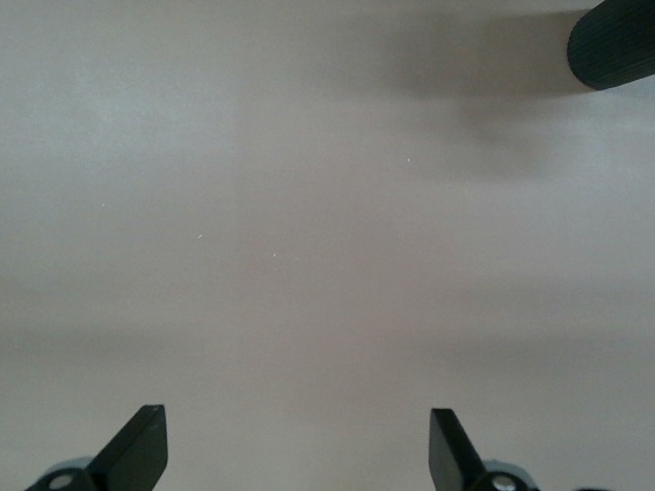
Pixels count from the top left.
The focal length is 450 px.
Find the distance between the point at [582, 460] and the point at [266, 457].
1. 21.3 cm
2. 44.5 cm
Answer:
2. 44.5 cm
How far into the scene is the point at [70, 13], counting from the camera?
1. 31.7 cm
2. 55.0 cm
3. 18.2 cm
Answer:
2. 55.0 cm
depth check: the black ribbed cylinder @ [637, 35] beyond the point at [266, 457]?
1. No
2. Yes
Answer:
1. No
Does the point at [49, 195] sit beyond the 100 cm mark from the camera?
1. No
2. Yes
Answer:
1. No
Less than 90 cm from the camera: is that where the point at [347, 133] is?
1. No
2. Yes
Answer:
2. Yes
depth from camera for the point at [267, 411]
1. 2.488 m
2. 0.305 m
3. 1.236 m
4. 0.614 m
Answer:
4. 0.614 m
